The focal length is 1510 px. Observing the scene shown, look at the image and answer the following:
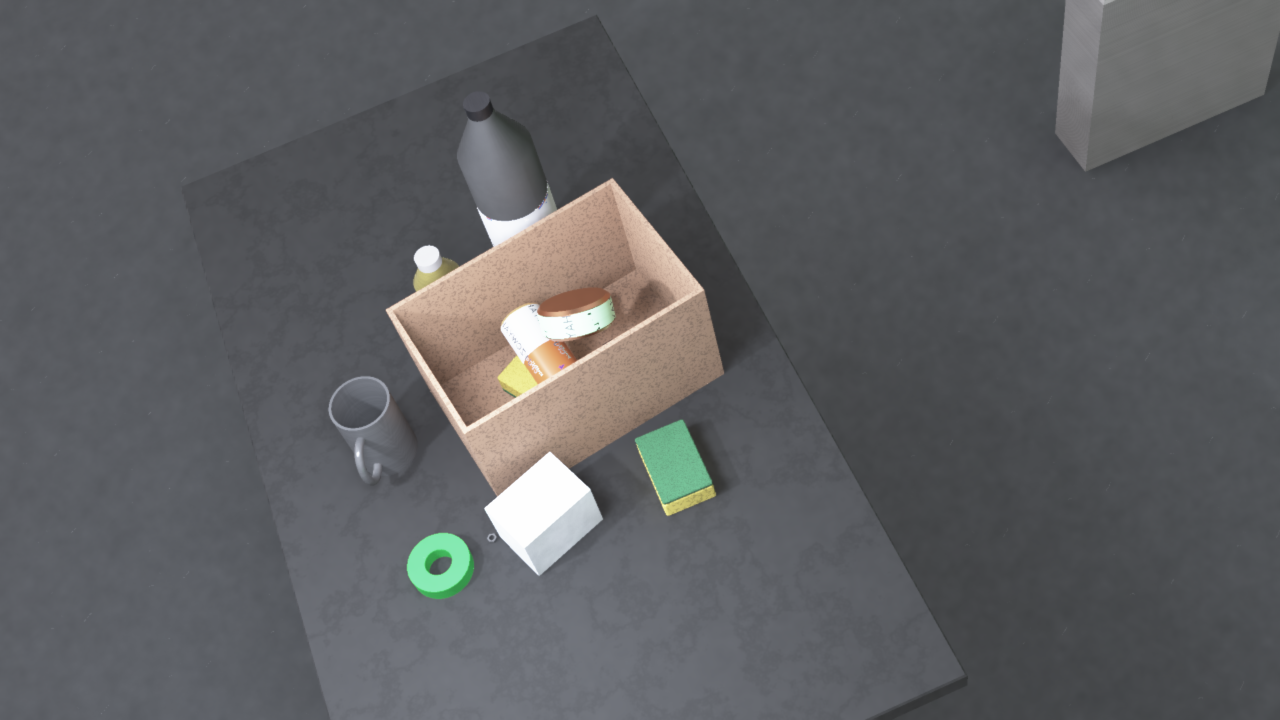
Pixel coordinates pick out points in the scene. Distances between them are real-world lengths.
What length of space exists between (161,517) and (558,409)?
1.24 metres

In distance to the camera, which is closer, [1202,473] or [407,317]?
[407,317]

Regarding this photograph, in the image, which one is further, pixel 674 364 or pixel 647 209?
pixel 647 209

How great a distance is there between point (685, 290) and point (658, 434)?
0.543 ft

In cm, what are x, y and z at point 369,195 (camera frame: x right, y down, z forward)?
(-36.3, -22.1, 201.9)

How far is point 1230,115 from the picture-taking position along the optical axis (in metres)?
2.68

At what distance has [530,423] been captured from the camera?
64.19 inches

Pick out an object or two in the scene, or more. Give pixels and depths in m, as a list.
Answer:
- can [576, 314]: 1.655 m
- bottle [502, 170]: 1.680 m

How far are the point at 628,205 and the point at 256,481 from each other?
3.892ft

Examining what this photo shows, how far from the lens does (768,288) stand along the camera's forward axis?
2.65 m

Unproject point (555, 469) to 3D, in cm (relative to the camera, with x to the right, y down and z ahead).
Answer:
(-9.3, 12.0, 165.2)

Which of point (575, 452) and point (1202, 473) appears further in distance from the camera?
point (1202, 473)

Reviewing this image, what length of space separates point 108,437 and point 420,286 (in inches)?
47.53

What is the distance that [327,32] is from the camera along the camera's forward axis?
3215mm

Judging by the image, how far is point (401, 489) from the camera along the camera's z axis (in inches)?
69.23

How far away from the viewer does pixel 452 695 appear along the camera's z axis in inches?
63.26

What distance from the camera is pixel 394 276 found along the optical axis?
193.5cm

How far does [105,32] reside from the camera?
131.61 inches
